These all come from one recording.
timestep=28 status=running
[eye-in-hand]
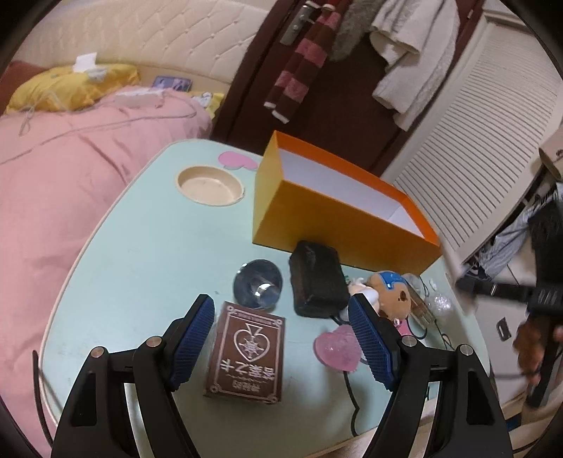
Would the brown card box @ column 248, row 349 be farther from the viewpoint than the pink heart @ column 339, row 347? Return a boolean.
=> false
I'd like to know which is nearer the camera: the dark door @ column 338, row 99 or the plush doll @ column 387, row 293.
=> the plush doll
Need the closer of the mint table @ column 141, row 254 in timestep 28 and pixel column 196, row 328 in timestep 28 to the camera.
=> pixel column 196, row 328 in timestep 28
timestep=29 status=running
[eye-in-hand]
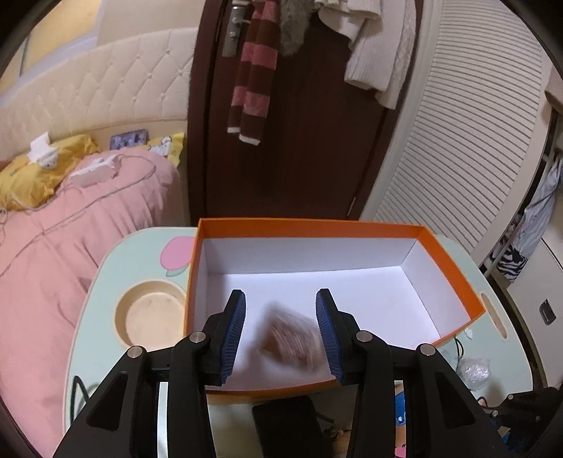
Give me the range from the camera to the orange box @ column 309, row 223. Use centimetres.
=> 17.9 centimetres
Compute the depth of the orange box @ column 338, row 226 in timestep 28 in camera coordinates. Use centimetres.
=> 17.6 centimetres
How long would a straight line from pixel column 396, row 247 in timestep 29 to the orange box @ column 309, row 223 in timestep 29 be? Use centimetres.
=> 11.8 centimetres
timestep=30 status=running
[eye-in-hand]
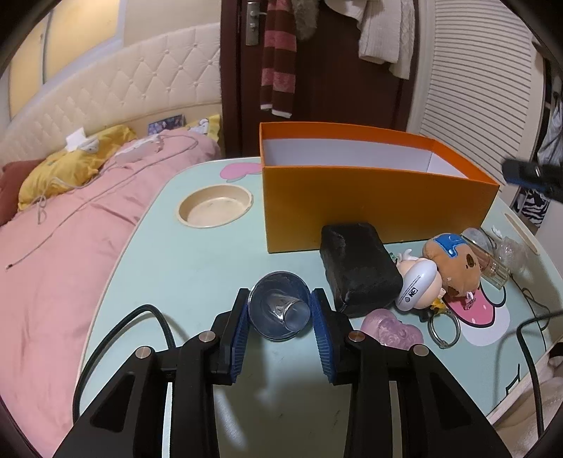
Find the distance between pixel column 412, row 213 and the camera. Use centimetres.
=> 14.0 centimetres
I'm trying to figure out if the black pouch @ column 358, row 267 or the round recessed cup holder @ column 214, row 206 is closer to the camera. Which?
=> the black pouch
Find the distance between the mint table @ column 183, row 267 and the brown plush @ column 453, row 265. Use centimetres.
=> 19.3 centimetres
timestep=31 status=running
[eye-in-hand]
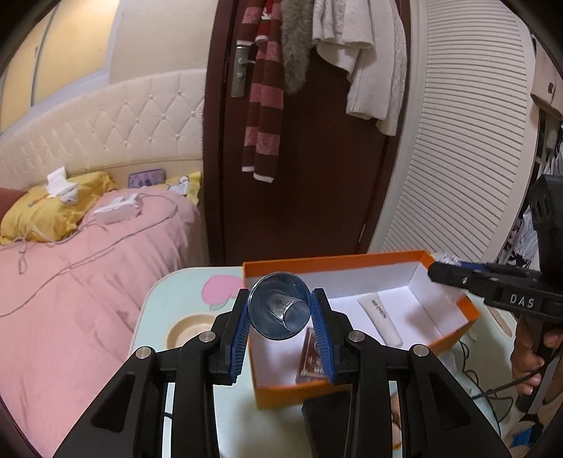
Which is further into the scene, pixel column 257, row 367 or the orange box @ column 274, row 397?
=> pixel column 257, row 367
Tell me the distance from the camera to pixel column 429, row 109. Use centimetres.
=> 60.1 centimetres
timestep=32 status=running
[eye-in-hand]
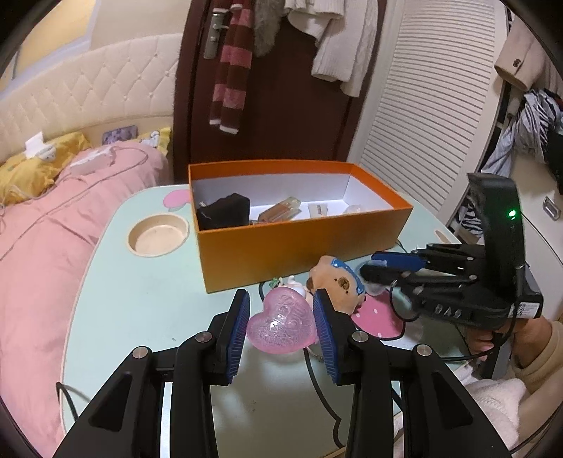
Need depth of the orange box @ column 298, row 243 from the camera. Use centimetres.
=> 17.8 centimetres
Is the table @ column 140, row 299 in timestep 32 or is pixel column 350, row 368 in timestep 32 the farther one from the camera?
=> the table @ column 140, row 299 in timestep 32
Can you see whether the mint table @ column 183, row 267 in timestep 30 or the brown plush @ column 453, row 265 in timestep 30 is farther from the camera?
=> the mint table
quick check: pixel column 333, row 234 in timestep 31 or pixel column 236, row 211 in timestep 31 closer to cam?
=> pixel column 236, row 211 in timestep 31
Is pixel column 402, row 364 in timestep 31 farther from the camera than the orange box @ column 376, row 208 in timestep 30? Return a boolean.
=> false
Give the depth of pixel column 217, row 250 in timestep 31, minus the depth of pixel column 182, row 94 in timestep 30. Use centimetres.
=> 29.6 centimetres
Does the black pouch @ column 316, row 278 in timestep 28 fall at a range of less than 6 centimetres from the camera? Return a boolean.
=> false
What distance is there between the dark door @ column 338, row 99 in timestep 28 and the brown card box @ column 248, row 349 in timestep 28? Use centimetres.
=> 88.0 centimetres
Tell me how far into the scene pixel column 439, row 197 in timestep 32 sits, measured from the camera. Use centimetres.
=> 56.6 centimetres
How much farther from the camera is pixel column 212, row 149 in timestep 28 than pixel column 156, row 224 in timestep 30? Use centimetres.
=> 9.6 centimetres
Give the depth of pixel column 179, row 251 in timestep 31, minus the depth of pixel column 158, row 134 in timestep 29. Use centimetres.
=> -12.2 centimetres
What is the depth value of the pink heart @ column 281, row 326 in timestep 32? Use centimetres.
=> 11.7 centimetres
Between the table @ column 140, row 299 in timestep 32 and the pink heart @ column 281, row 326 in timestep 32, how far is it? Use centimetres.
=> 12.8 centimetres
